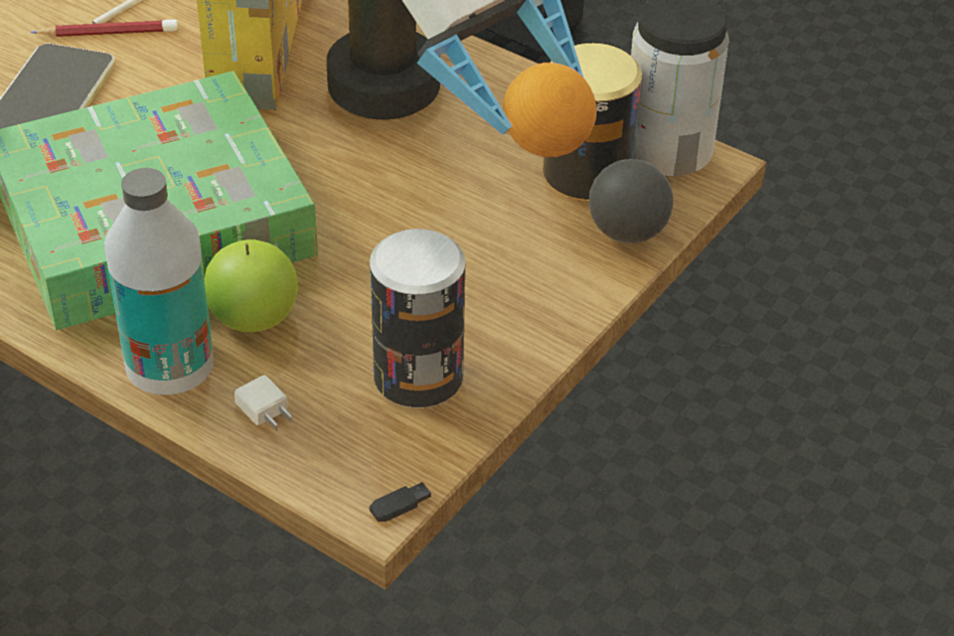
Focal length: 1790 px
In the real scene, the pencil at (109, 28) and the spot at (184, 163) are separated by 0.3 m, point to point.
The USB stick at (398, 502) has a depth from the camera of 1.2 m.
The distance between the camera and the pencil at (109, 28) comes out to 1.6 m.
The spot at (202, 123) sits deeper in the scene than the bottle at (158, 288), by 0.2 m.
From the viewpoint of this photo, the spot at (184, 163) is 1.4 m away.
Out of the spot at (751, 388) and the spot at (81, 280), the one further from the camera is the spot at (751, 388).
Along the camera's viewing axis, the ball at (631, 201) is 1.4 m out.
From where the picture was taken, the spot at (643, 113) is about 1.5 m away.
